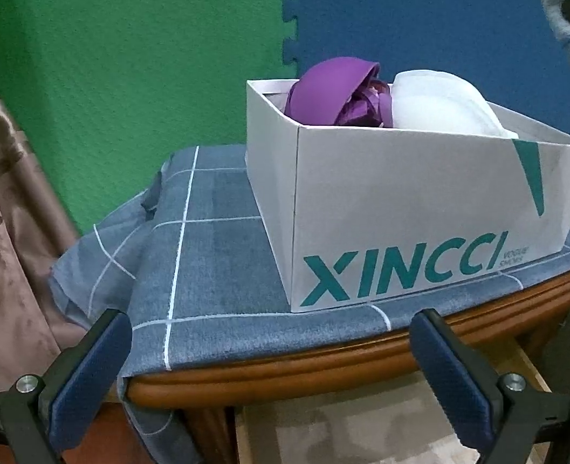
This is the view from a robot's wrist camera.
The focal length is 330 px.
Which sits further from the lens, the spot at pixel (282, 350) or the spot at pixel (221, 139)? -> The spot at pixel (221, 139).
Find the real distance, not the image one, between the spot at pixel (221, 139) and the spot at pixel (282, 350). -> 453 mm.
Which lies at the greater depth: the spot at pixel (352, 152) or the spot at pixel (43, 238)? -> The spot at pixel (43, 238).
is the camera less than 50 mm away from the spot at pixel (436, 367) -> No.
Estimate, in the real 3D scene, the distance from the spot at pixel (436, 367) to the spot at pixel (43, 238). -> 669 mm.
